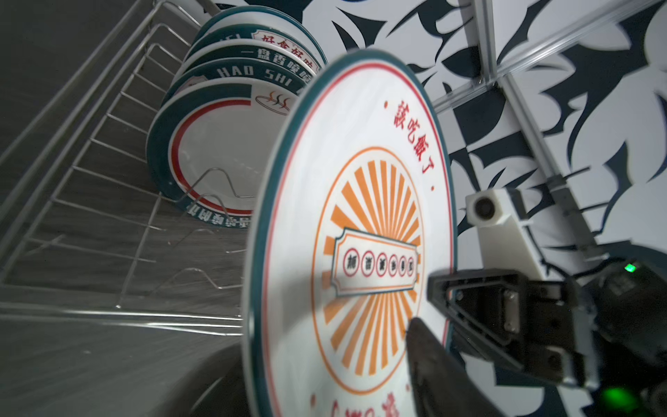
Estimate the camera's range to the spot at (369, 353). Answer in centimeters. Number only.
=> 10.7
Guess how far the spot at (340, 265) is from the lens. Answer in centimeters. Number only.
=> 9.5
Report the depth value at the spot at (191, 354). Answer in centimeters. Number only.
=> 24.0
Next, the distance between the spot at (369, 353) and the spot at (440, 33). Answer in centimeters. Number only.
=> 63.9
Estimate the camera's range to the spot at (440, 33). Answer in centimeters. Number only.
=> 53.6
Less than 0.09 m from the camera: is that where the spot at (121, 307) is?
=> no
